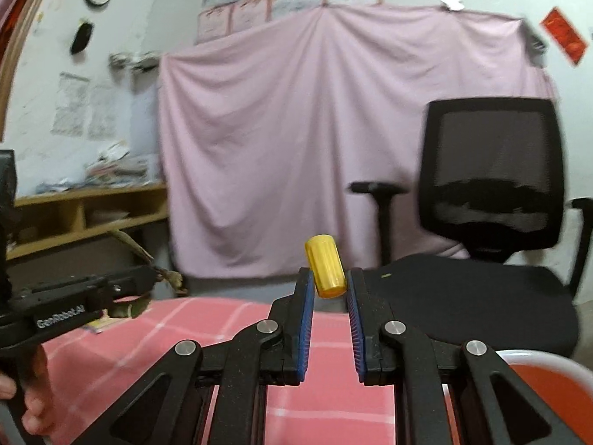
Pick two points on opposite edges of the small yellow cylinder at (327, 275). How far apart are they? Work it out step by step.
Physical size ≈ 3.2 cm
Edge pixels: (317, 235), (334, 297)
Size in pixels = √((334 − 317)² + (297 − 235)²) = 64 px
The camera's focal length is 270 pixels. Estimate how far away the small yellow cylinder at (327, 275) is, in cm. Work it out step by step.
Distance from the camera = focal length × physical size / size in pixels = 270 × 3.2 / 64 = 13.5 cm
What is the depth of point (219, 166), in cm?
109.6
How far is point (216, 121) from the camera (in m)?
1.064
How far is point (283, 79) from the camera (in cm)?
103.3
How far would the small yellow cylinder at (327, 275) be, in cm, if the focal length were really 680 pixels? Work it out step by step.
Distance from the camera = focal length × physical size / size in pixels = 680 × 3.2 / 64 = 34.0 cm
